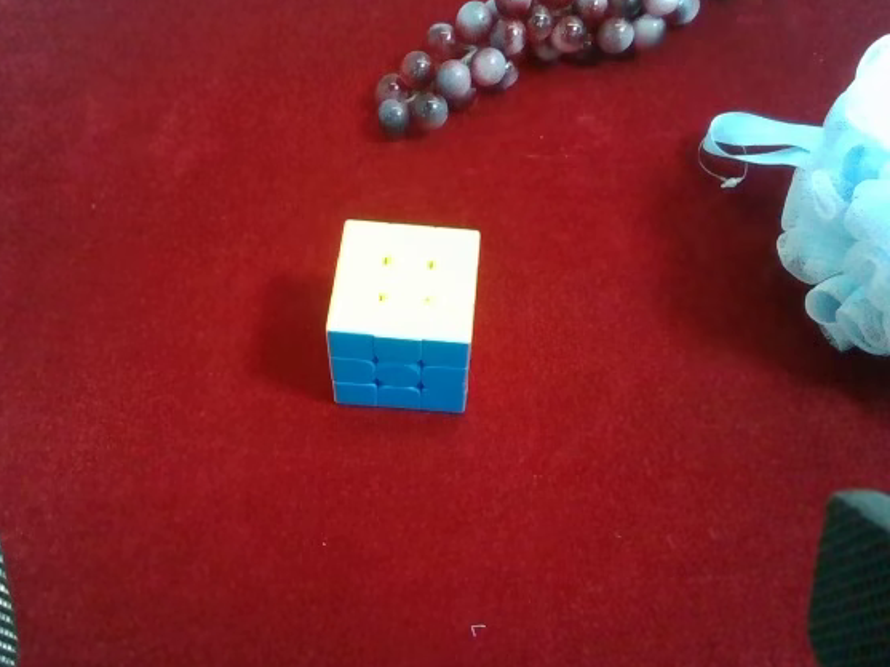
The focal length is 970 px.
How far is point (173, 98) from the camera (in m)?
0.514
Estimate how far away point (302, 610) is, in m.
0.365
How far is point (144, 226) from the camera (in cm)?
46.7
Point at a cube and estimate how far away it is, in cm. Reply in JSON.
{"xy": [401, 306], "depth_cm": 37.4}
